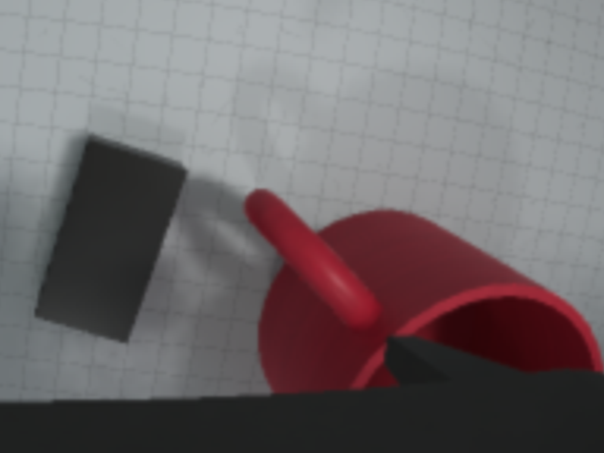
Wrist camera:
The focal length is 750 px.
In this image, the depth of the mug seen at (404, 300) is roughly eighteen centimetres.
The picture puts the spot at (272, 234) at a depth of eighteen centimetres.
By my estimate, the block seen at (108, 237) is twenty-one centimetres from the camera.
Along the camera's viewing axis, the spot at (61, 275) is twenty-one centimetres out.
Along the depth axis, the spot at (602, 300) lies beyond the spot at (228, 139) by six centimetres.
